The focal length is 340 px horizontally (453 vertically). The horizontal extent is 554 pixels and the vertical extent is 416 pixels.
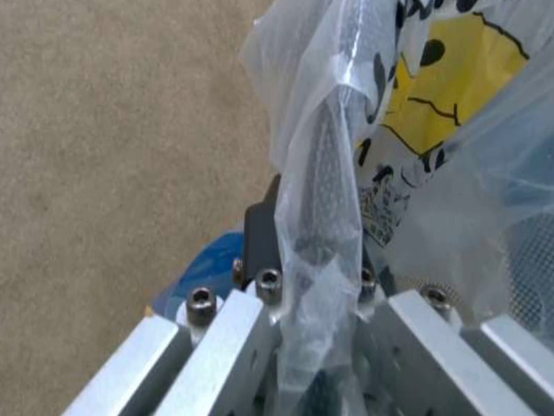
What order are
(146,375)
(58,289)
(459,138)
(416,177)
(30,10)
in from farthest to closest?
(30,10) → (58,289) → (416,177) → (459,138) → (146,375)

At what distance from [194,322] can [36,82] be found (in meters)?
0.54

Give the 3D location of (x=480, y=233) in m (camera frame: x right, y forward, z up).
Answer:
(0.137, 0.237, -0.013)

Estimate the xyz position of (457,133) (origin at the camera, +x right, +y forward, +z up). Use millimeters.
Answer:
(102, 198, 32)

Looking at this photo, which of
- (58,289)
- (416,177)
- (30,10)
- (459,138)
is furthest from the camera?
(30,10)

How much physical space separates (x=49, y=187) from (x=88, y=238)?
0.07 meters

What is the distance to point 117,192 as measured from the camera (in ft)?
1.58

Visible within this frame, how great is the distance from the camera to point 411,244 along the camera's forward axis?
0.885ft

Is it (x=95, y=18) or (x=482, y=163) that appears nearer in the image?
(x=482, y=163)

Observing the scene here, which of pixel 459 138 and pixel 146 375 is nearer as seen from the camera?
pixel 146 375

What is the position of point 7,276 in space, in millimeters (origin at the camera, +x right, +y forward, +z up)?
(-328, 400, -63)

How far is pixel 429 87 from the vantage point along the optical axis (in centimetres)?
18.3

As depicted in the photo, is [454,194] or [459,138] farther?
[454,194]

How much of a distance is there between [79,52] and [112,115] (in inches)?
4.02

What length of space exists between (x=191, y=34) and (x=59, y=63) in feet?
0.74

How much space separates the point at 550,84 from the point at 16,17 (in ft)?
2.17

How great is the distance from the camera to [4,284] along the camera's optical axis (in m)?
0.40

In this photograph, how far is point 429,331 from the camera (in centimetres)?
7.9

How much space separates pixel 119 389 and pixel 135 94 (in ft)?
1.77

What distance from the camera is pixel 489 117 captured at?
19.2 cm

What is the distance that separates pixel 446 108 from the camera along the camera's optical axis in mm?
188

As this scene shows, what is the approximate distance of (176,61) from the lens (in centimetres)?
59.4

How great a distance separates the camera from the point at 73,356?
401 mm
